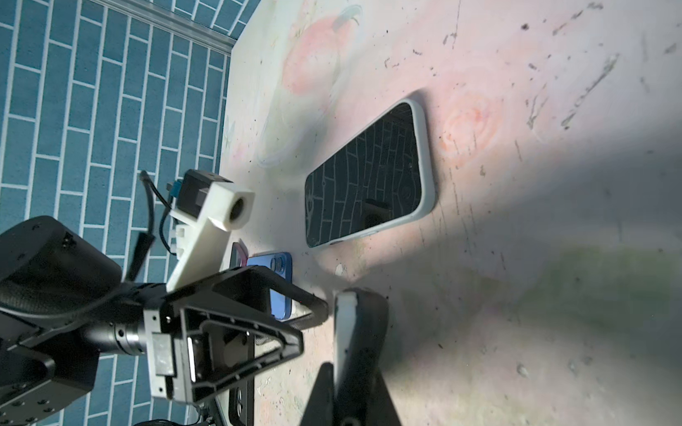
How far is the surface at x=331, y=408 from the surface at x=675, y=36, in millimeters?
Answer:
about 156 millimeters
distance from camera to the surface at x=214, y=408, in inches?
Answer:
about 19.7 inches
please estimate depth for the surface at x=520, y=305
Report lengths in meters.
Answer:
about 0.123 meters
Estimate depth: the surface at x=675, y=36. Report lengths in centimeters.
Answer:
about 9.3 centimeters
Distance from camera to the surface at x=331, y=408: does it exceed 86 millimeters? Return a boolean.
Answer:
false
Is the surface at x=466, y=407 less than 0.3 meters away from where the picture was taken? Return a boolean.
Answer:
true
